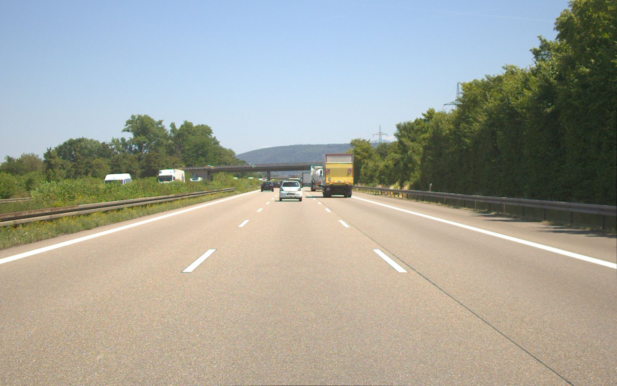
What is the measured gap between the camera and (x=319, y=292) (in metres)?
14.9

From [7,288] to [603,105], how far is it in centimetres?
3151

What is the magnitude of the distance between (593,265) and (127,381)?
1309 cm

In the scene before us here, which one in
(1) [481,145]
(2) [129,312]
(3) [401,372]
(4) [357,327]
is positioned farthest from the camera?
(1) [481,145]

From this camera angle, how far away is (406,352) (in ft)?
32.1

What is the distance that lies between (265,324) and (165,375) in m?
3.10

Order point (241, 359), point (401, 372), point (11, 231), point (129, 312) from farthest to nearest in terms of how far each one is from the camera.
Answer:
point (11, 231) > point (129, 312) > point (241, 359) > point (401, 372)

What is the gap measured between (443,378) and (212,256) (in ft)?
44.4

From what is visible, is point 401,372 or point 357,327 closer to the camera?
point 401,372

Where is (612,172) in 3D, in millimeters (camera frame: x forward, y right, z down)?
(43399, 12050, -656)

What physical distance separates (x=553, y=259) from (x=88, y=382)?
14277 mm

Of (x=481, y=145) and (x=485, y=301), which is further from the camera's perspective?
(x=481, y=145)

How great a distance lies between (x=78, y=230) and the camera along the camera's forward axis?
30894mm

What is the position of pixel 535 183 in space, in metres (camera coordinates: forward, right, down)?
(57.01, 11.88, -0.28)

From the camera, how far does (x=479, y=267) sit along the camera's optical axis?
1927 centimetres

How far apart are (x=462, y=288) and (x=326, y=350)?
19.7ft

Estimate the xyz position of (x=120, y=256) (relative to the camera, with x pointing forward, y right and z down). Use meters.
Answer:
(21.65, -3.66, 1.32)

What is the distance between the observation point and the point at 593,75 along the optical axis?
4458 cm

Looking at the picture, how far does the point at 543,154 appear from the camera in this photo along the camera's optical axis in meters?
54.3

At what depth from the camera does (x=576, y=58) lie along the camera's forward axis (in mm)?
47007

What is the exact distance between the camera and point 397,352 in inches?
384

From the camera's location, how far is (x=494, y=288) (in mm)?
15682
